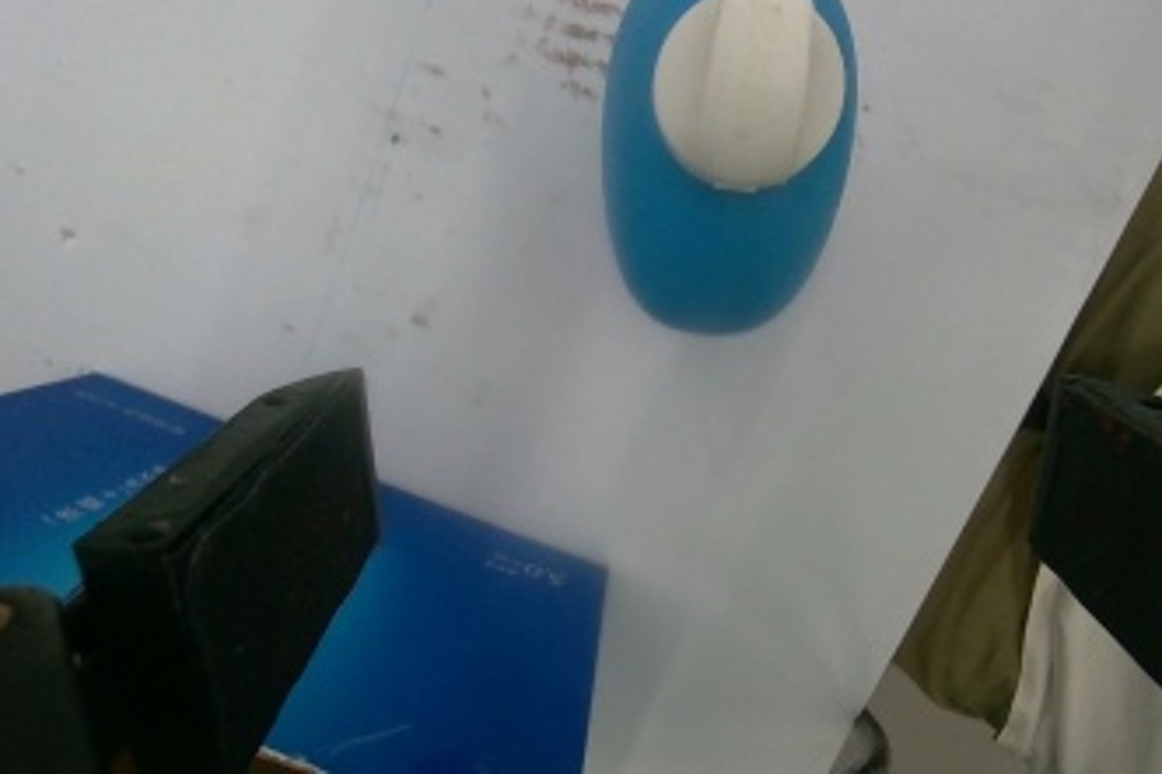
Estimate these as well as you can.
Q: How much distance separates the camera from the white cap at pixel (747, 78)? Report lengths in inches. Roughly is fine.
A: 5 inches
